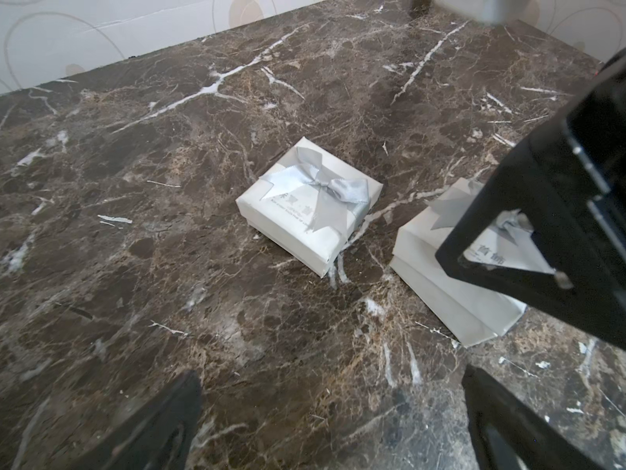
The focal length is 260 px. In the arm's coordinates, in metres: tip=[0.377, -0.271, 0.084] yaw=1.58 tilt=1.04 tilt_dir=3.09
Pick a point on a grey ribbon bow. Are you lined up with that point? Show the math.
Grey ribbon bow: pixel (343, 194)
Where the gripper would land if lowered vertically: (320, 394)
Error right in the image ~ 0.012 m
Error up in the image ~ 0.107 m
Image right, in the arm's axes = (cos(yaw), sin(yaw)) = (cos(1.58), sin(1.58)) = (-0.009, 1.000)
Image up, in the arm's axes = (-sin(yaw), cos(yaw)) = (-1.000, -0.009)
Move = error right * image right + error up * image up = 0.012 * (-0.009, 1.000) + 0.107 * (-1.000, -0.009) = (-0.107, 0.011) m
New position = tip + move = (0.377, -0.271) + (-0.107, 0.011) = (0.270, -0.260) m
Length of the move = sqrt((-0.107)**2 + 0.011**2) = 0.108 m
Lined up (within 0.02 m)? 0.108 >= 0.02, so no
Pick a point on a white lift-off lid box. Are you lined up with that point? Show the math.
White lift-off lid box: pixel (281, 216)
Where the gripper would land if lowered vertically: (320, 394)
Error right in the image ~ -0.029 m
Error up in the image ~ 0.090 m
Image right, in the arm's axes = (cos(yaw), sin(yaw)) = (cos(1.58), sin(1.58)) = (-0.009, 1.000)
Image up, in the arm's axes = (-sin(yaw), cos(yaw)) = (-1.000, -0.009)
Move = error right * image right + error up * image up = -0.029 * (-0.009, 1.000) + 0.090 * (-1.000, -0.009) = (-0.090, -0.030) m
New position = tip + move = (0.377, -0.271) + (-0.090, -0.030) = (0.287, -0.301) m
Length of the move = sqrt((-0.090)**2 + (-0.030)**2) = 0.095 m
Lined up (within 0.02 m)? 0.095 >= 0.02, so no
